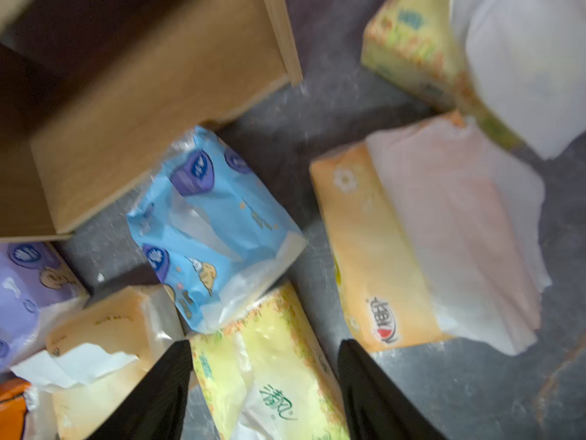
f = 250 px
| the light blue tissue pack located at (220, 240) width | 10.8 centimetres |
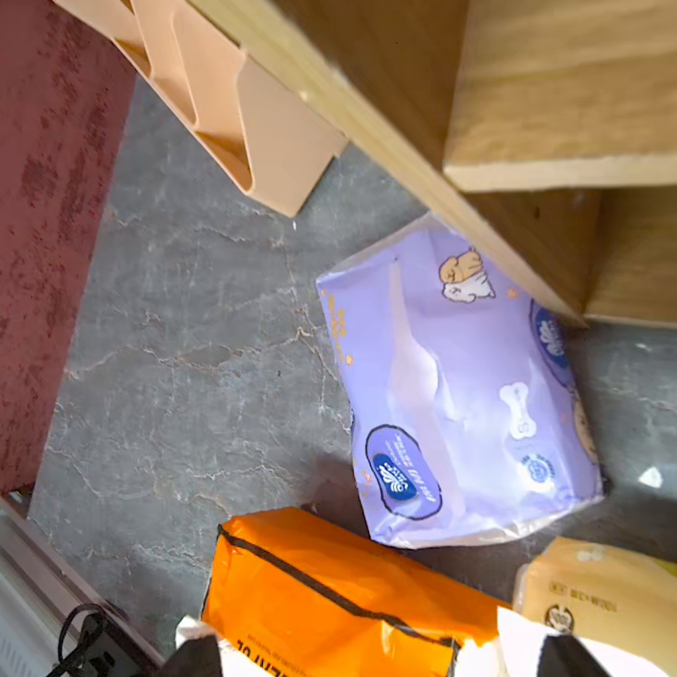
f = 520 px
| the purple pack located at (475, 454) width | 9.8 centimetres |
